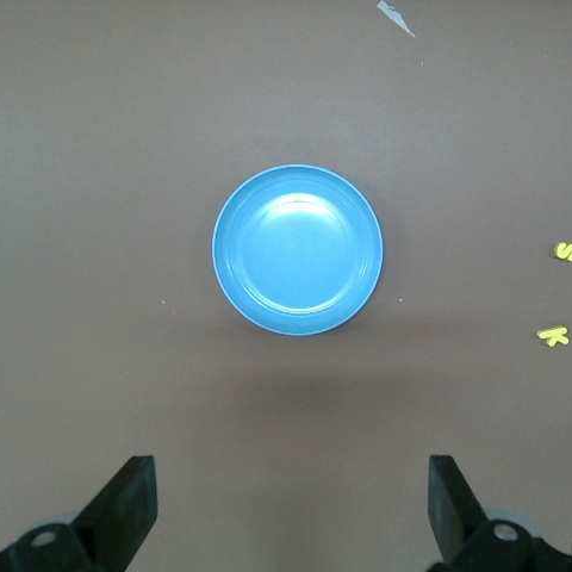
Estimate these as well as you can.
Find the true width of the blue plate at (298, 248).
19.8 cm

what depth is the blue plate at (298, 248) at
55.2 cm

